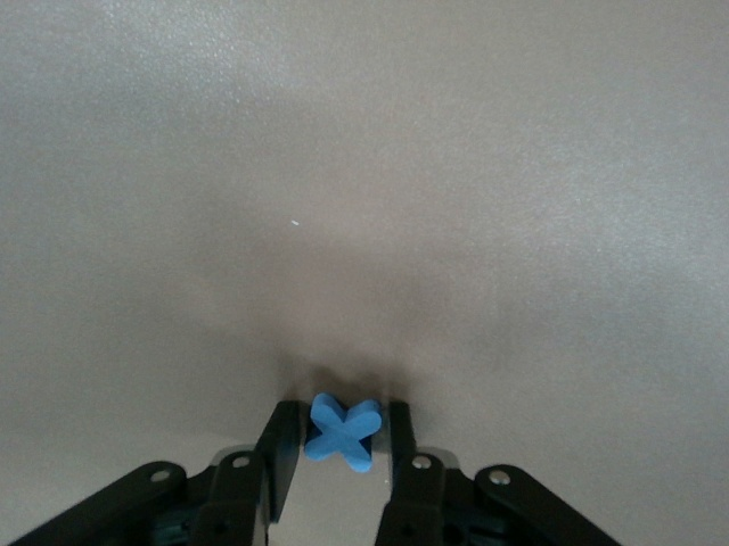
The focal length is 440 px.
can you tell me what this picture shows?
two black gripper fingers have a small blue x-shaped piece between them, above a plain greyish surface.
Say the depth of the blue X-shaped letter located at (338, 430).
~14.7 centimetres
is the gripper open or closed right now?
it's partly closed, with its fingers around an object.
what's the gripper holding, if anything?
a blue x-shaped piece
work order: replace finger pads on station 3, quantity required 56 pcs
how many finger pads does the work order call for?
it calls for 56 pcs.
